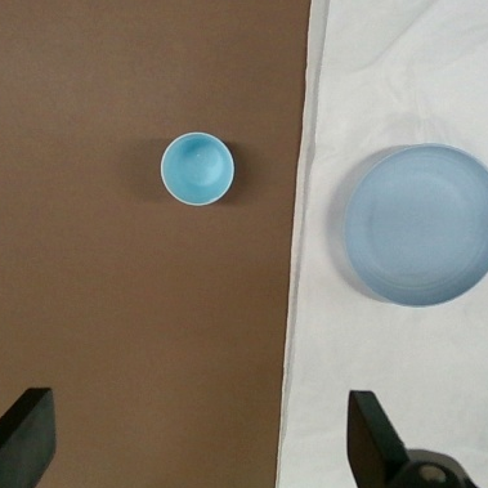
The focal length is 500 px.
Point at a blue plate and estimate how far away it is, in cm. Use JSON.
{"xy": [426, 223], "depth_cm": 60.9}
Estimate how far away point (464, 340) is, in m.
0.64
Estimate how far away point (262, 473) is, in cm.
67.1
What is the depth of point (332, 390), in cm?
65.1
